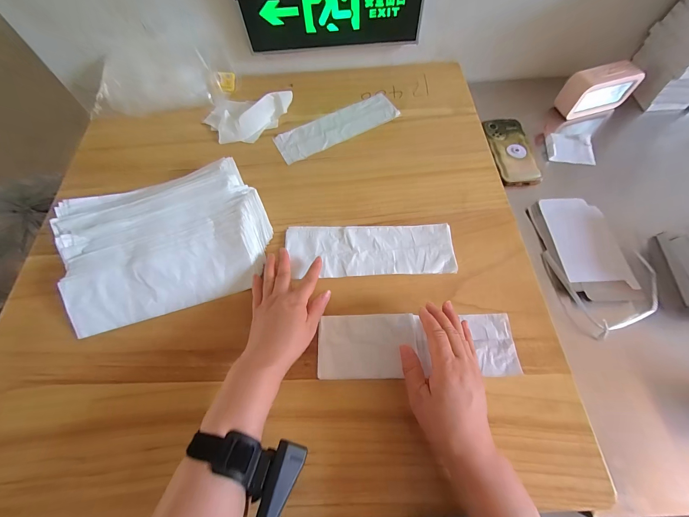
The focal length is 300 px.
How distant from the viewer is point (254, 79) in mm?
632

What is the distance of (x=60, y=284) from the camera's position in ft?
1.323

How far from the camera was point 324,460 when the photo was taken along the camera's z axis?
335mm

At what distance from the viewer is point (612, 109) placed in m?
0.654

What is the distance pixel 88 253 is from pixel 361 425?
0.442m

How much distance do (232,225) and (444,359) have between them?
0.333 m

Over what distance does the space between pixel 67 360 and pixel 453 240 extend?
1.843 feet

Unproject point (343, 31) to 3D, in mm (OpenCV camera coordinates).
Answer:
(-1, -435, 573)

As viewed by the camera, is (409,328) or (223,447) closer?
(223,447)

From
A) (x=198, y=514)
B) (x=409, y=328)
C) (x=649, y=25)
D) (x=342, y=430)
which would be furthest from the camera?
(x=649, y=25)

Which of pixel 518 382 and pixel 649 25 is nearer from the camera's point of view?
pixel 518 382

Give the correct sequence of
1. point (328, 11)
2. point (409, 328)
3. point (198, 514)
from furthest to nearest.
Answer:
point (328, 11)
point (409, 328)
point (198, 514)

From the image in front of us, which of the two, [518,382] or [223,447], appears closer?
[223,447]

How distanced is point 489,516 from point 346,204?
41.1 cm

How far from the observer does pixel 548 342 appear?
38.7cm

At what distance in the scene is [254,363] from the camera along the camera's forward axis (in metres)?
0.321

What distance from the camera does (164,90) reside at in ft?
1.898

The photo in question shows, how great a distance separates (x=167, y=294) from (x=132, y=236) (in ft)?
0.329

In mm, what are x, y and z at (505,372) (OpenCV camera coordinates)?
(201, 142, 372)

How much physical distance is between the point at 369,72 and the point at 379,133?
0.174 m

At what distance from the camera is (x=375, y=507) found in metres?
0.317

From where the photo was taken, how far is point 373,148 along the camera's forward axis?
0.546m

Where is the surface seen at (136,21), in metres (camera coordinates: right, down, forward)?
(-0.392, -0.447, 0.563)
